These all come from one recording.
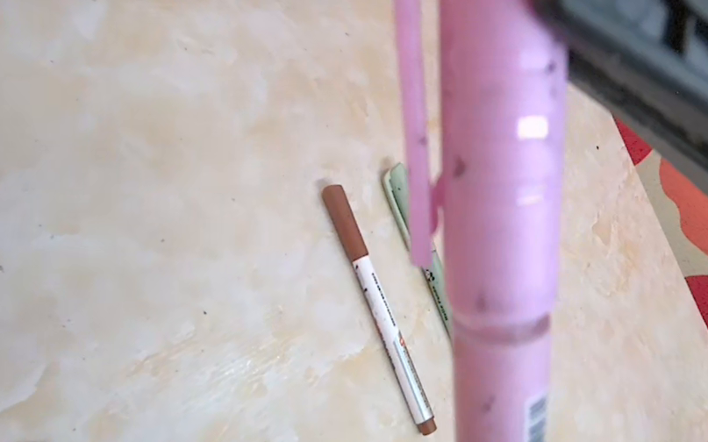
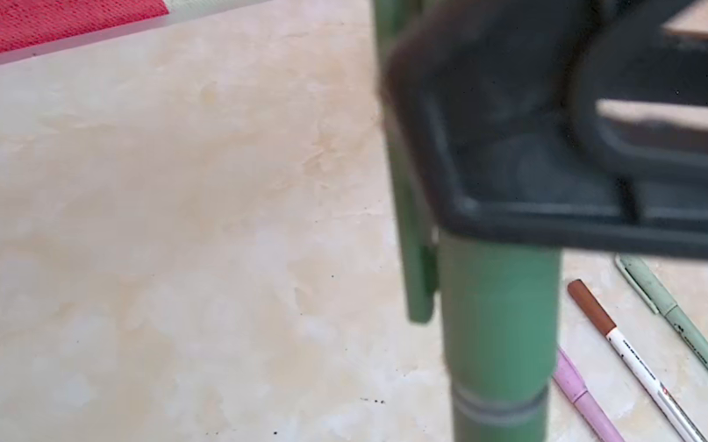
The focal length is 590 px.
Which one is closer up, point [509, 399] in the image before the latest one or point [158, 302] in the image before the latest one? Point [509, 399] in the image before the latest one.
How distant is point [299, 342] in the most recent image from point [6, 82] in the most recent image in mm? Approx. 294 mm.
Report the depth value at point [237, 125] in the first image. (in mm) Approx. 337 mm.
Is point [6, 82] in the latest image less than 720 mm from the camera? Yes.
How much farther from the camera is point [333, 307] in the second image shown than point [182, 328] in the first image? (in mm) 111 mm.
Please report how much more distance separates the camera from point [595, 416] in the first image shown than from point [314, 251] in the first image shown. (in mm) Approx. 95 mm.
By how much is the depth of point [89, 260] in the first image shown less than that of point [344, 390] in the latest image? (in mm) 89 mm.
